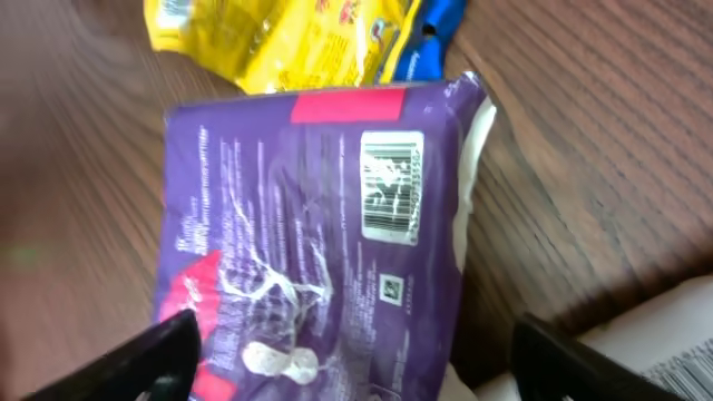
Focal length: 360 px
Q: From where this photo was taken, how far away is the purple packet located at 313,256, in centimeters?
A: Close to 11.9 cm.
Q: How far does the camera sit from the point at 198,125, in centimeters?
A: Looks like 13.9 cm.
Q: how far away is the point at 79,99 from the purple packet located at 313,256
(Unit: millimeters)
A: Around 238 mm.
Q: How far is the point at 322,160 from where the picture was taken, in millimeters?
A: That's 113 mm.
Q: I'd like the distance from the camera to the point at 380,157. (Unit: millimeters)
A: I'd estimate 105 mm.
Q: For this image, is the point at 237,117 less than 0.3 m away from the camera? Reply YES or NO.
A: YES
